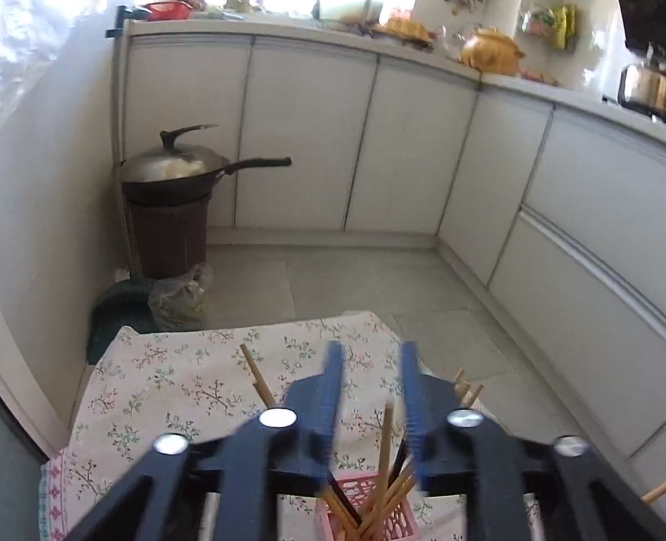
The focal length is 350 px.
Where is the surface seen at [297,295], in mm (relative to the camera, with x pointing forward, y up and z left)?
(1097, -77, 111)

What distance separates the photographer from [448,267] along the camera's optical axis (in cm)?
137.4

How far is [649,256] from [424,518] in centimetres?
69.1

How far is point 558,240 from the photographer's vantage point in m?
0.79

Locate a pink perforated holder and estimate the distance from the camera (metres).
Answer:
(369,517), 0.256 metres

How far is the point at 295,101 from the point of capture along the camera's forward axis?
1.00m

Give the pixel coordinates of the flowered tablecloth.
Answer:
(165, 390)

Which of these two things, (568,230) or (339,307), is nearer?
(568,230)

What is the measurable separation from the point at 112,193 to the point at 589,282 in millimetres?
1357

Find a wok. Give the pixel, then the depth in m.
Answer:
(176,168), 0.775 m

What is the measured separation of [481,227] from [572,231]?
1.317ft

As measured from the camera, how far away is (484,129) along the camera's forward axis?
108.0 cm

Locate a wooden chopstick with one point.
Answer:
(386, 441)

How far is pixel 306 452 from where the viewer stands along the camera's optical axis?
7.6 centimetres

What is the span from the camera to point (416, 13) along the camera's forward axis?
1.32 metres

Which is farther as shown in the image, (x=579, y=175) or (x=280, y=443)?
(x=579, y=175)

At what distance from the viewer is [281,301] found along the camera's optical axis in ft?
3.46

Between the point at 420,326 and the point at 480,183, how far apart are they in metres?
0.54

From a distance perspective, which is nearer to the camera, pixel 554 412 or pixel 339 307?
pixel 554 412

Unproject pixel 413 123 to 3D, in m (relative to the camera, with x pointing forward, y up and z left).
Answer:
(1.121, 0.514, -0.273)

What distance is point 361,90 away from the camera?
102.1 cm
